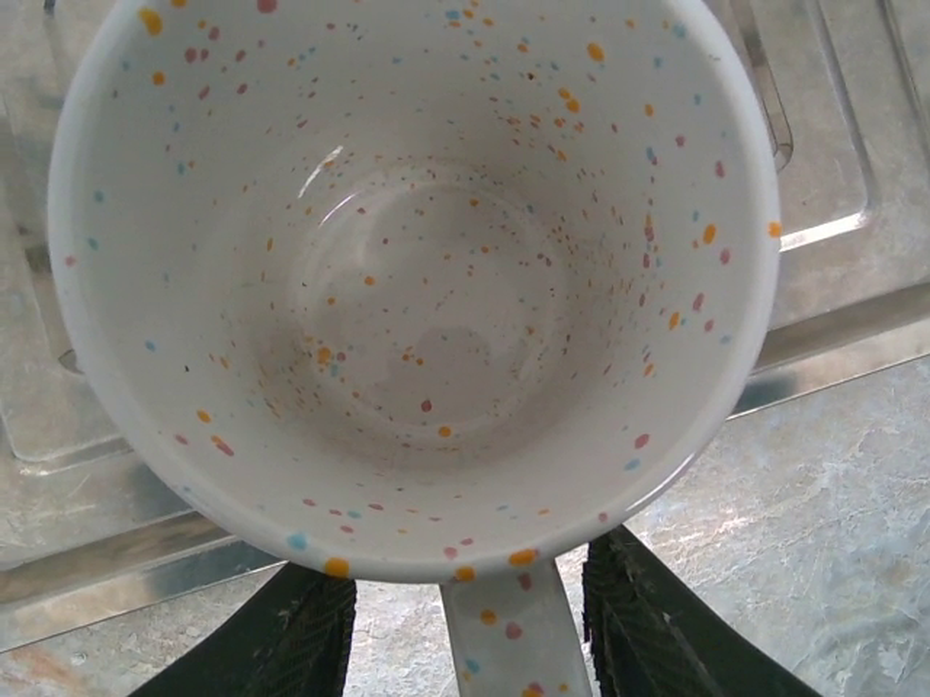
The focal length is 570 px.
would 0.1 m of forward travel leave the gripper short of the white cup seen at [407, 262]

no

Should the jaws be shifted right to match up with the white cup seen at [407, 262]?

no

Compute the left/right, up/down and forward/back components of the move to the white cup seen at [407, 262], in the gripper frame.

left by 0.016 m; up by 0.025 m; forward by 0.075 m

